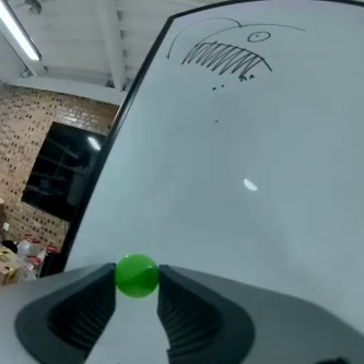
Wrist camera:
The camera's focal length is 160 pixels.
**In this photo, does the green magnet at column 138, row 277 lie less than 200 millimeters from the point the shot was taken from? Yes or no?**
Yes.

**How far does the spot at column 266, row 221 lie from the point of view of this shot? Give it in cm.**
13.0 centimeters.

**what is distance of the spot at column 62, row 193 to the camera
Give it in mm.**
977 millimeters.

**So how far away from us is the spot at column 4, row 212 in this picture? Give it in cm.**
138.0 centimeters.

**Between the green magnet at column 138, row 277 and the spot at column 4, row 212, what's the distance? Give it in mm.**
2673 millimeters.

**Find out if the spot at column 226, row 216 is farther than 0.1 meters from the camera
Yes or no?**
Yes.

